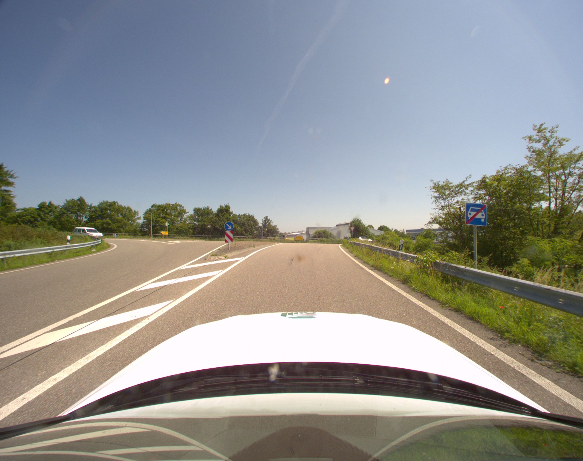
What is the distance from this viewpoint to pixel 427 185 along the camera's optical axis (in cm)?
1382

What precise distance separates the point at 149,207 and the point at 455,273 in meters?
61.7

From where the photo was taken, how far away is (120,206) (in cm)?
5244

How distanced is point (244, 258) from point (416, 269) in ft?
25.7

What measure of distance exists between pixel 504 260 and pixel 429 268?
18.1ft

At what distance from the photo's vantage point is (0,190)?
2696cm

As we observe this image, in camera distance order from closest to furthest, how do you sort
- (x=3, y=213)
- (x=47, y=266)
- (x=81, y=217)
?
(x=47, y=266), (x=3, y=213), (x=81, y=217)

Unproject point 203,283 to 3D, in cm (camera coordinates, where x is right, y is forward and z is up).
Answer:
(-260, 616, -153)

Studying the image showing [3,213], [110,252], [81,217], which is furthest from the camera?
[81,217]

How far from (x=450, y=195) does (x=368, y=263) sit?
776 centimetres

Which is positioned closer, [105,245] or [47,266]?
[47,266]

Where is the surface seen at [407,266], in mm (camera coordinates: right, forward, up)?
(3516, 6877, -1151)

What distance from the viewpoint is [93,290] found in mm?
5653

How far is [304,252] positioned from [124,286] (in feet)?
33.0

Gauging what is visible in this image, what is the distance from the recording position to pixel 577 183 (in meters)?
7.92

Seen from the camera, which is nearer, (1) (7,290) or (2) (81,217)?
(1) (7,290)

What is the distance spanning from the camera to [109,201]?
5296 centimetres

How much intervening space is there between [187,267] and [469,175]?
16042 millimetres

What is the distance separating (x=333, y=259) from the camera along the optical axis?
1178 cm

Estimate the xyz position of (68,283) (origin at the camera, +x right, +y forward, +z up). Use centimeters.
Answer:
(-669, 643, -159)

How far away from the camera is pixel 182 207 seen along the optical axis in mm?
55141

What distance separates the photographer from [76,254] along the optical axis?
44.7 ft
